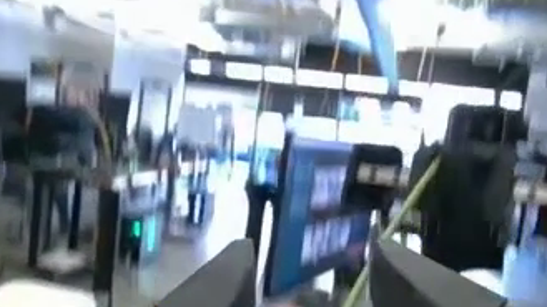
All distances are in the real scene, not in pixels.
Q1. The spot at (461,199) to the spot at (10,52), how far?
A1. 553 centimetres

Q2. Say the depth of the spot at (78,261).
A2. 451 centimetres

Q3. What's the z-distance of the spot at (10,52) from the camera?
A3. 513 centimetres

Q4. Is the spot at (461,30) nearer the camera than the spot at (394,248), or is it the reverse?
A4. the spot at (394,248)

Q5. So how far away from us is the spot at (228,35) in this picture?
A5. 515 centimetres

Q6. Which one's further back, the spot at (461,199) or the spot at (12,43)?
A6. the spot at (12,43)

